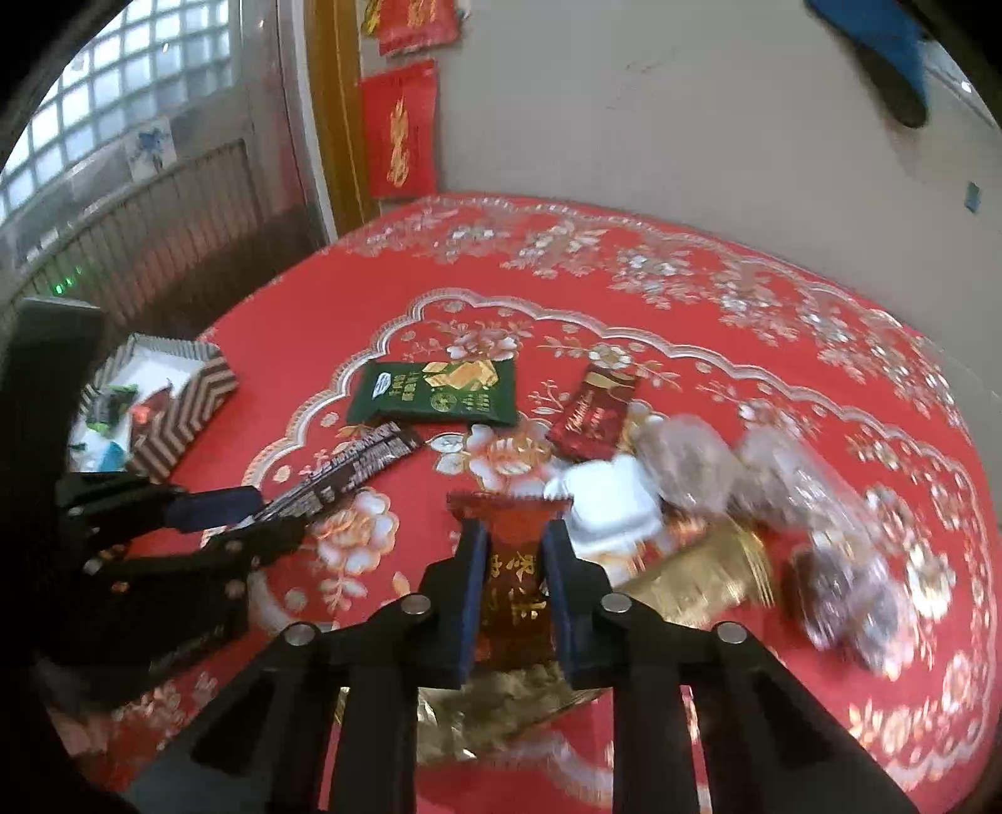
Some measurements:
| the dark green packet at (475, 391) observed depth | 21.9 centimeters |
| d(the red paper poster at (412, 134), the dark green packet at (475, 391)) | 57.3 centimeters |
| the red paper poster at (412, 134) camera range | 49.5 centimeters |
